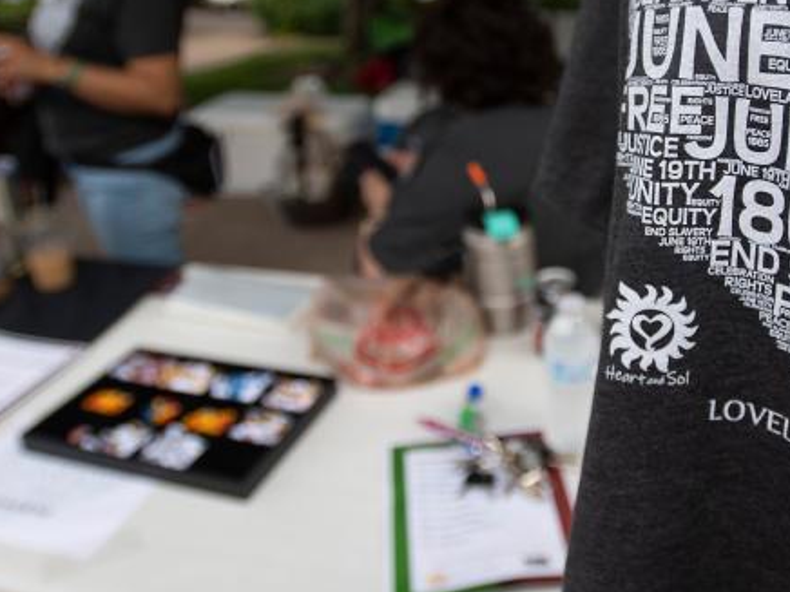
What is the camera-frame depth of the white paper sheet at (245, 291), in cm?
163.0
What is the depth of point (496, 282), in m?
1.48
